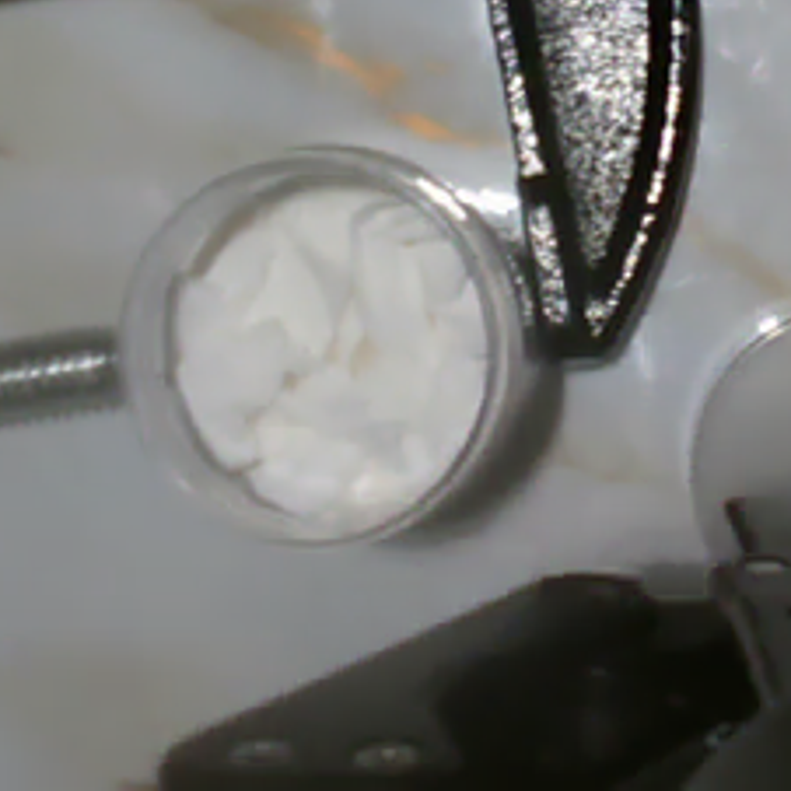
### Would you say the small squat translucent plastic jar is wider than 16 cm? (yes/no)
no

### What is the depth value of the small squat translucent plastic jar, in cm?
27.1 cm

